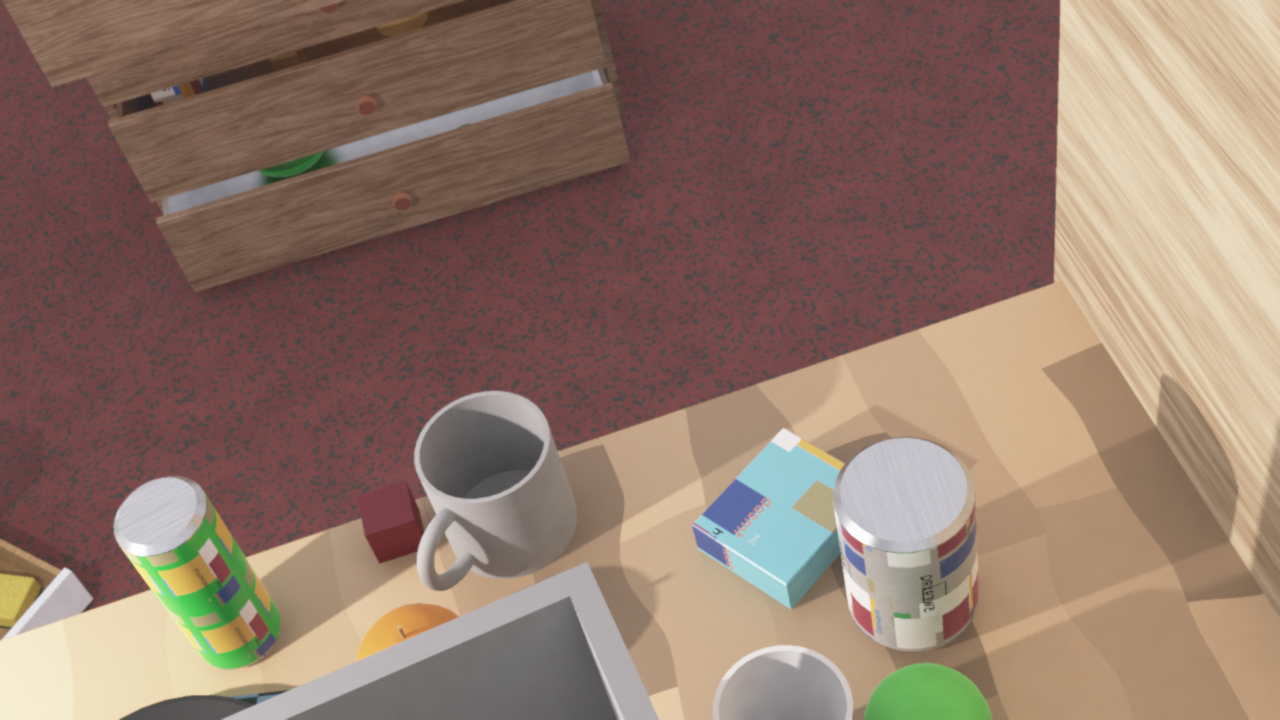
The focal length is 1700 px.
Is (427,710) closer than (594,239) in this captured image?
Yes

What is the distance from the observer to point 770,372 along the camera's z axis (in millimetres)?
2233

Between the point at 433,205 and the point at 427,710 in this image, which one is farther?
the point at 433,205

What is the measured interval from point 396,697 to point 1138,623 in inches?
16.78

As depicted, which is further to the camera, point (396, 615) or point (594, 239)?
point (594, 239)

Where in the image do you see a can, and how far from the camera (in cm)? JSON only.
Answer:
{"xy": [908, 542], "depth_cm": 87.1}

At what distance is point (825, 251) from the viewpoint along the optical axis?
7.719 feet

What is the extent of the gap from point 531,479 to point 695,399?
1.258 m

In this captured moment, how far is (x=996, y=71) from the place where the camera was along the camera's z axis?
2.523 meters

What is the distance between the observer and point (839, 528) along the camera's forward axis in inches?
35.50

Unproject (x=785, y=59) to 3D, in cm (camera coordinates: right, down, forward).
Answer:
(22.4, -46.3, 262.0)

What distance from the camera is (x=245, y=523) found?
2222 millimetres

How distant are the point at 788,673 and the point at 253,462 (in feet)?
4.987

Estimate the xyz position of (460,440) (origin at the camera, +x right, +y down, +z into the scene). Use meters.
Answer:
(-0.110, 0.049, 1.041)

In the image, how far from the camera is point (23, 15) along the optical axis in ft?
6.473

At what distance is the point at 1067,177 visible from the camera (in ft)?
3.379

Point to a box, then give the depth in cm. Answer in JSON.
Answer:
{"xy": [776, 519], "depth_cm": 99.3}

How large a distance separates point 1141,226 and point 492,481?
1.385 feet

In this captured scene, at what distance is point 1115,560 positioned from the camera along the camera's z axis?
3.178 feet
